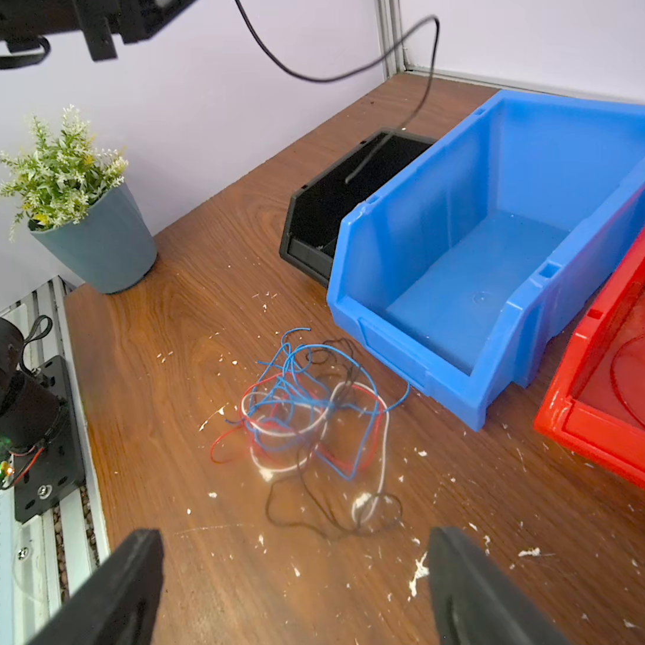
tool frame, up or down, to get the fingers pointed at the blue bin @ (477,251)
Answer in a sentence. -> To aim directly at the blue bin @ (477,251), the end effector must shift, in its own frame, down.
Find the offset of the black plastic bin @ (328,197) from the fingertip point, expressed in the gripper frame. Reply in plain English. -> 5.7 cm right, 0.6 cm up and 42.0 cm forward in the gripper frame.
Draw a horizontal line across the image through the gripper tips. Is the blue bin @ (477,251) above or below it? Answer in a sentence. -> In the image, the blue bin @ (477,251) is above the gripper tips.
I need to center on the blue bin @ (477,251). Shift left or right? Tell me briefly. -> Going by the photo, right.
